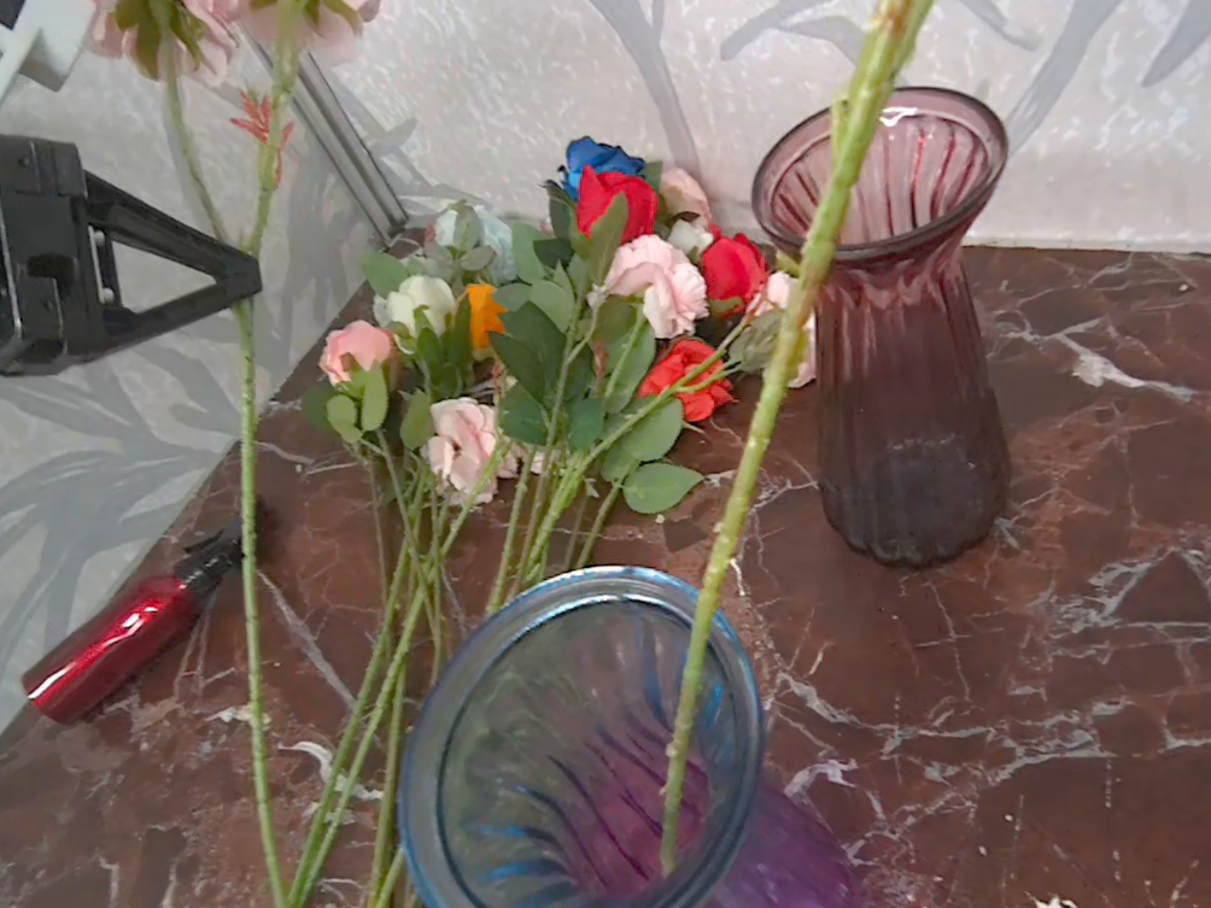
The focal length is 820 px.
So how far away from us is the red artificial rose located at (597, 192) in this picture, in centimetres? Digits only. 54.0
